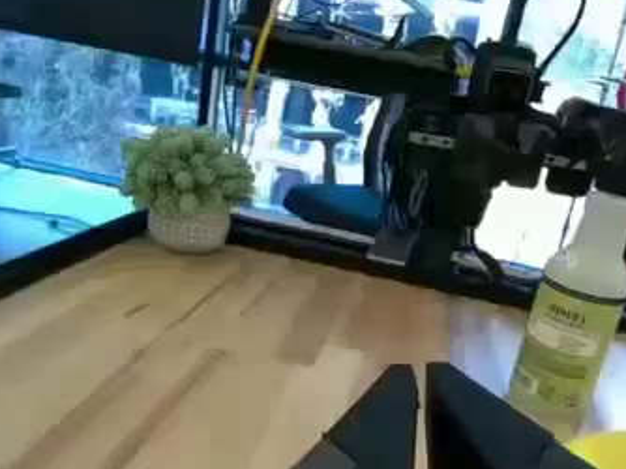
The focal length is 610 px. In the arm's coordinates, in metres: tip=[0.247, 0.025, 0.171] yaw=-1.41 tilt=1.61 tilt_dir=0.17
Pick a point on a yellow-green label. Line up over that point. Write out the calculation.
Yellow-green label: at (574, 317)
Where the gripper would land: below the picture
Error right in the picture ≈ 0.164 m
Error up in the picture ≈ 0.337 m
Picture right, in the arm's axes = (cos(yaw), sin(yaw)) = (cos(-1.41), sin(-1.41)) = (0.160, -0.987)
Picture up, in the arm's axes = (-sin(yaw), cos(yaw)) = (0.987, 0.160)
Move = error right × picture right + error up × picture up = 0.164 × (0.160, -0.987) + 0.337 × (0.987, 0.160) = (0.359, -0.108) m
Target = tip + move = (0.247, 0.025) + (0.359, -0.108) = (0.606, -0.083) m
Distance to move = √(0.359² + (-0.108)²) = 0.375 m
Already lined up (within 0.02 m)? 0.375 ≥ 0.02, so no
